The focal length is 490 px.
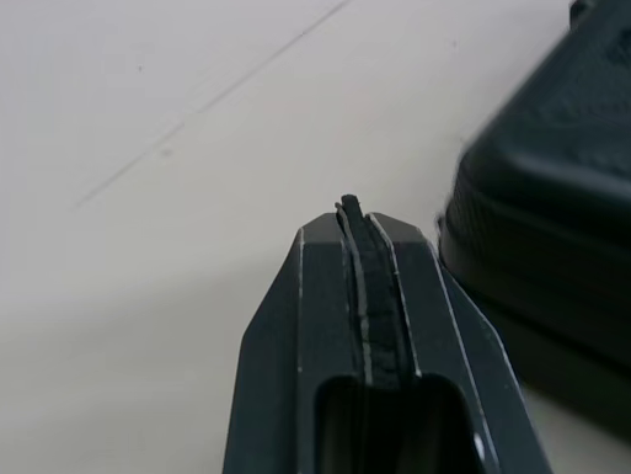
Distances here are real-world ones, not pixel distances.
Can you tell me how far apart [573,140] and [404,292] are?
0.184ft

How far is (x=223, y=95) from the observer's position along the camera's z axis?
214 mm

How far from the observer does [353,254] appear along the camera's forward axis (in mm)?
69

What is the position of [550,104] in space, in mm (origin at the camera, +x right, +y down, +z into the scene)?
(51, -29, 102)

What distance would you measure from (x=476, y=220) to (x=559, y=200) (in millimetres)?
17

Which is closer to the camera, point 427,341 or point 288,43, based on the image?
point 427,341

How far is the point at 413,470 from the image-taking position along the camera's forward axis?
0.060m

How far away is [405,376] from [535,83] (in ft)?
0.279

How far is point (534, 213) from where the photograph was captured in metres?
0.088

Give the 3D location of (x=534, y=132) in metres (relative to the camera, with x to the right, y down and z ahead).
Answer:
(0.044, -0.021, 0.096)

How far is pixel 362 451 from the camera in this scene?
0.060 m

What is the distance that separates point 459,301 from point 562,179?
0.128 ft

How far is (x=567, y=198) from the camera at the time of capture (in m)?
0.084

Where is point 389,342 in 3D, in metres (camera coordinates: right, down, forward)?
(0.009, 0.013, 0.058)

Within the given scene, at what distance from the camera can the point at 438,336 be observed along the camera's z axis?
0.058 metres

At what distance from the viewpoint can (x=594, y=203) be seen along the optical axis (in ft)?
0.270

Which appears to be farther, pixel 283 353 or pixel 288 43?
pixel 288 43

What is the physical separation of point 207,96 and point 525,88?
14.4 cm

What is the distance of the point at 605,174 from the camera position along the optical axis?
85 mm

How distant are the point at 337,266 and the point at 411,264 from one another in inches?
0.41
